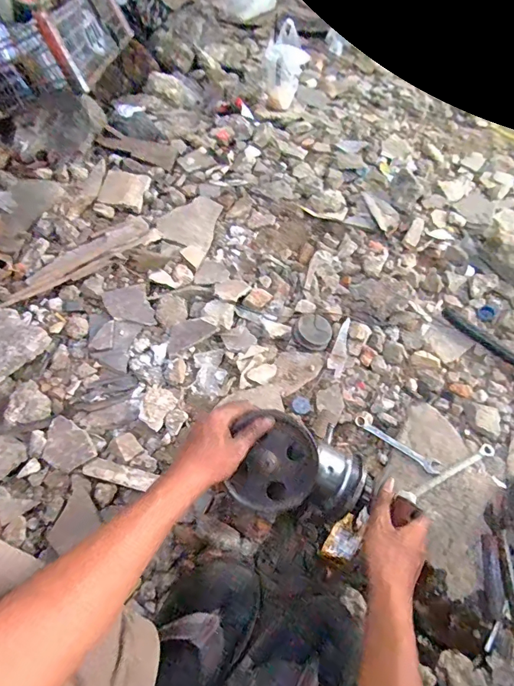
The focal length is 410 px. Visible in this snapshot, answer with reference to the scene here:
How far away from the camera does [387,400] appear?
706 millimetres

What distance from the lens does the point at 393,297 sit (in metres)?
0.753

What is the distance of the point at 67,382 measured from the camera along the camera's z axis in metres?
0.673

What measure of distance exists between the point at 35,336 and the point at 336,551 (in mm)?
579

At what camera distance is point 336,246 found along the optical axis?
87.0 cm

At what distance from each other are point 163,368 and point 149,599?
13.24 inches

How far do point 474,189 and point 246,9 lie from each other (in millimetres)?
1011

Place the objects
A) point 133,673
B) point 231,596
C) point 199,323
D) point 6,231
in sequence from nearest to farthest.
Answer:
point 133,673 < point 231,596 < point 199,323 < point 6,231

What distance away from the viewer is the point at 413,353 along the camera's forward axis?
0.751 meters

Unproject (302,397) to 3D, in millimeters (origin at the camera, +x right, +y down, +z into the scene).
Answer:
(79, 94, 698)

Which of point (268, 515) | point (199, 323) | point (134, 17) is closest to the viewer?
point (268, 515)

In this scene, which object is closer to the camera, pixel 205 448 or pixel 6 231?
pixel 205 448

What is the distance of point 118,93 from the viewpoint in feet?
3.518

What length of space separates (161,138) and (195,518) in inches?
33.29

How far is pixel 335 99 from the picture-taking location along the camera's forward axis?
1.147m

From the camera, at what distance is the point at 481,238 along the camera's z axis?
876mm

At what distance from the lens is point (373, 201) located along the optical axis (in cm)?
92.4

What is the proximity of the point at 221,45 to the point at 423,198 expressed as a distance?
0.789 m

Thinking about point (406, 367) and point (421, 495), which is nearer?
point (421, 495)

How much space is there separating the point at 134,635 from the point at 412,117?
4.168 feet

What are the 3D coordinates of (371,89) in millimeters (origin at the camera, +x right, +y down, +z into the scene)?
(329, -730, 1170)

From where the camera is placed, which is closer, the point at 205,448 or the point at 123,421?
the point at 205,448

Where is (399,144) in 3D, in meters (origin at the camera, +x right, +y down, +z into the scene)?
(0.365, -0.508, 1.039)
